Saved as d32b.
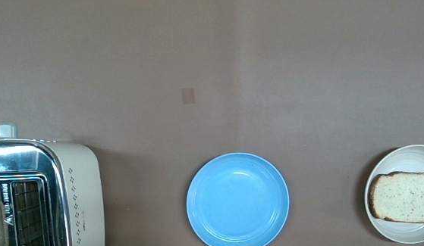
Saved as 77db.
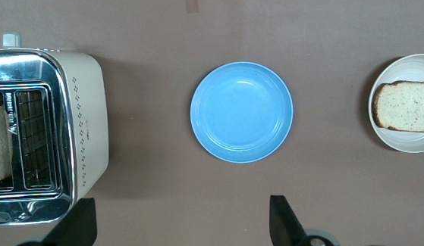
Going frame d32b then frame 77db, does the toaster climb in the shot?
Yes
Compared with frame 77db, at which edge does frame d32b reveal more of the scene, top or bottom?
Top
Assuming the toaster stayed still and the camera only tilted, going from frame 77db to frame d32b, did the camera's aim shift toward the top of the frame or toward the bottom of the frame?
Toward the top of the frame
